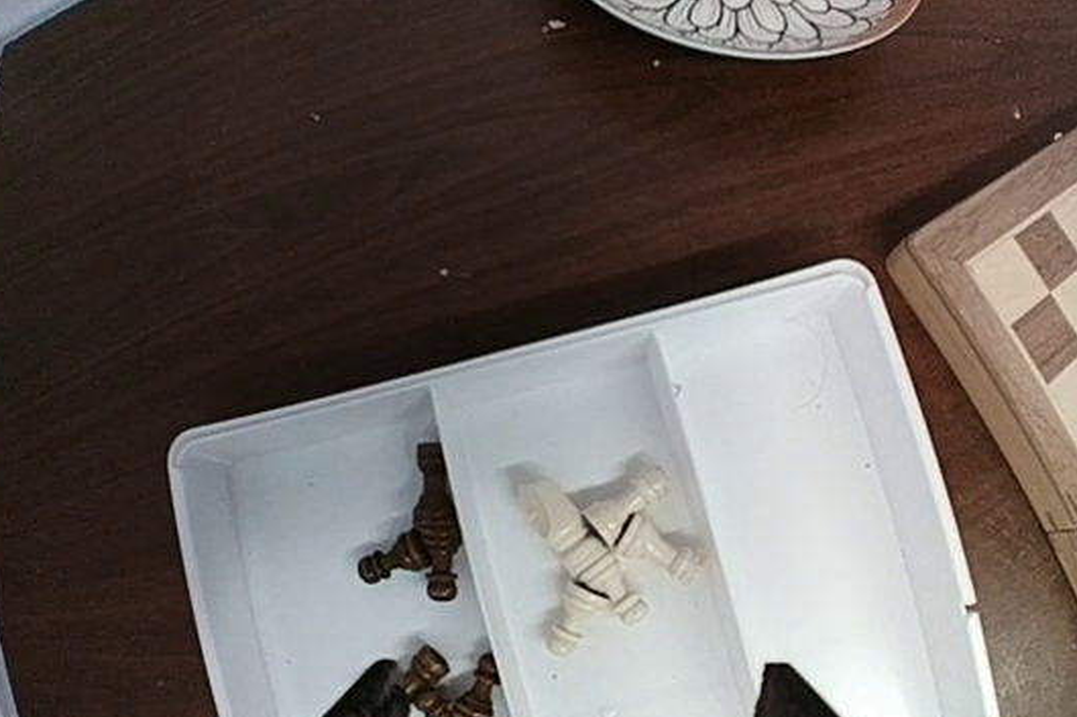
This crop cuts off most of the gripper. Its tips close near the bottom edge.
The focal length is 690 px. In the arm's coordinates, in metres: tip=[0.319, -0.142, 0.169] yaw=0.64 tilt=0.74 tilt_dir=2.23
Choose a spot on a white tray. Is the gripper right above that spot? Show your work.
White tray: at (768, 394)
Going straight down, the gripper lands at: (591, 620)
Offset right in the picture ≈ 0.070 m
Offset up in the picture ≈ 0.085 m
Picture right, in the arm's axes = (cos(yaw), sin(yaw)) = (cos(0.64), sin(0.64)) = (0.802, 0.597)
Picture up, in the arm's axes = (-sin(yaw), cos(yaw)) = (-0.597, 0.802)
Move = offset right × picture right + offset up × picture up = 0.070 × (0.802, 0.597) + 0.085 × (-0.597, 0.802) = (0.005, 0.110) m
Target = tip + move = (0.319, -0.142) + (0.005, 0.110) = (0.324, -0.032) m
Distance to move = √(0.005² + 0.110²) = 0.110 m
Lined up (within 0.02 m)? 0.110 ≥ 0.02, so no
